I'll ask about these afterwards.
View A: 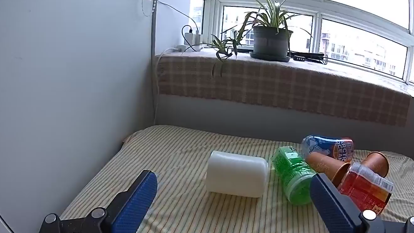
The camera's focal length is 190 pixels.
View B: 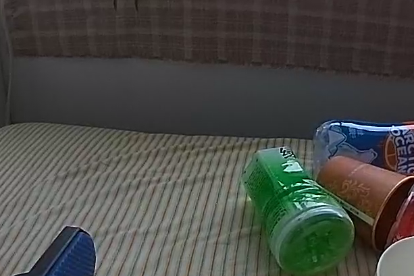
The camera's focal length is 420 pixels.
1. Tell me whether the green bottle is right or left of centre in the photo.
right
